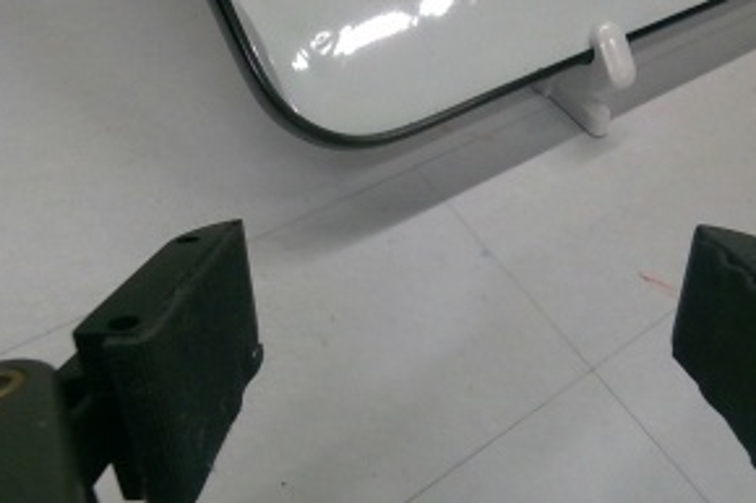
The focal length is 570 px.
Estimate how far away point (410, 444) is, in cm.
14.9
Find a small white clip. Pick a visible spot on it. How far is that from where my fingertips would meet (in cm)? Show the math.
Where the fingertips would meet: at (457, 285), depth ≈ 10.8 cm
Small white clip: at (580, 87), depth ≈ 20.7 cm
Ahead = object depth - fingertip depth = 20.7 - 10.8 = 9.9 cm
Right of the fingertips ≈ 4.9 cm
Down from the fingertips ≈ -7.7 cm
Distance = sqrt(ahead^2 + right^2 + down^2) = sqrt(9.9^2 + 4.9^2 + (-7.7)^2) = 13.5 cm
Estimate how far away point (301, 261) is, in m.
0.175
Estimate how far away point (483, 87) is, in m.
0.175
